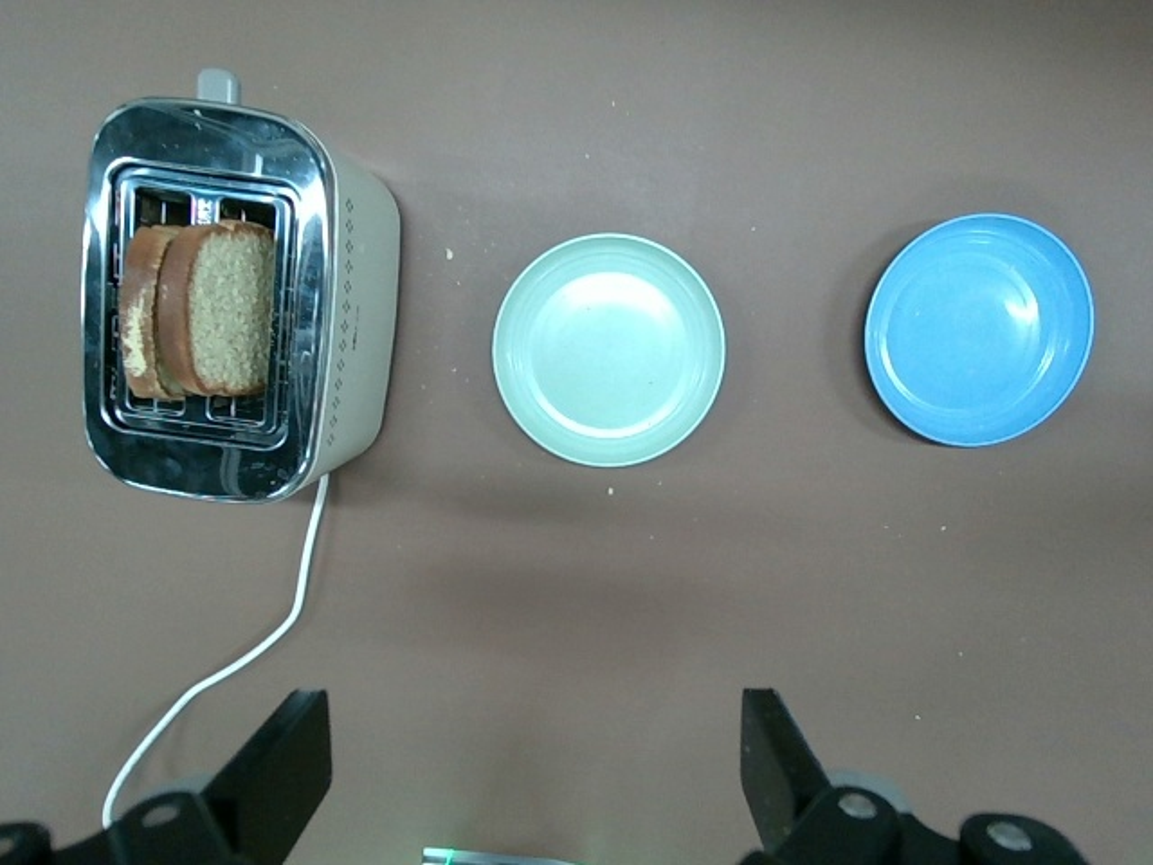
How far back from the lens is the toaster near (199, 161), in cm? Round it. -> 42 centimeters
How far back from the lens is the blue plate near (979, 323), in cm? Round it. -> 61 centimeters
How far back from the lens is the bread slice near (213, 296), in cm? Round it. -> 41 centimeters
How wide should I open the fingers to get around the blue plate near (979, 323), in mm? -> 192 millimeters
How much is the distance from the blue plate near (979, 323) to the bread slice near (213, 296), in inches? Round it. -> 24 inches
